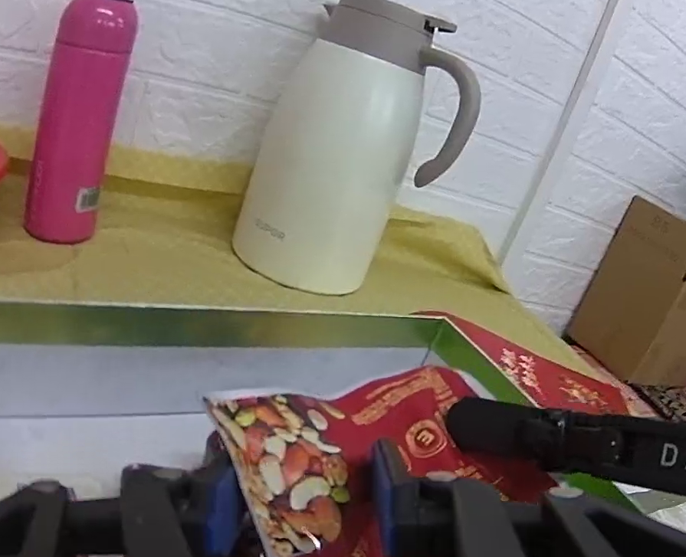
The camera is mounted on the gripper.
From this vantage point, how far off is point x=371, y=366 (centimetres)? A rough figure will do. 35 cm
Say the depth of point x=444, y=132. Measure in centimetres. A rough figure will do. 63 cm
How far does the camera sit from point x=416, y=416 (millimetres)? 165 mm
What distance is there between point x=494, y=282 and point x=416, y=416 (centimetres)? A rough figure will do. 54 cm
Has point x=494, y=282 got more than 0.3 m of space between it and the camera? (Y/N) Y
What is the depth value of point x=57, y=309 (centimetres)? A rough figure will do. 23 cm
